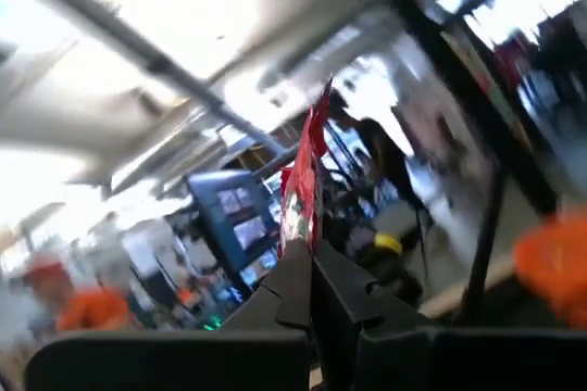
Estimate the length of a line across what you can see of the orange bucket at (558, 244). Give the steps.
Real size ≈ 16.2 cm
Edges: (569, 214), (569, 322)
Size in pixels = 322 - 214 = 108 px
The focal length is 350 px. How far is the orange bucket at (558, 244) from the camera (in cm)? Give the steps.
Distance from the camera = focal length × real size / size in pixels = 350 × 16.2 / 108 = 52.5 cm
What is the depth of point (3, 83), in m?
2.137
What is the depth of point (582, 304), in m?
0.469
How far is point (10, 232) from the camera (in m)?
3.356
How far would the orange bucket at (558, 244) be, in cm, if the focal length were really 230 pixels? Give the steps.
Distance from the camera = focal length × real size / size in pixels = 230 × 16.2 / 108 = 34.5 cm
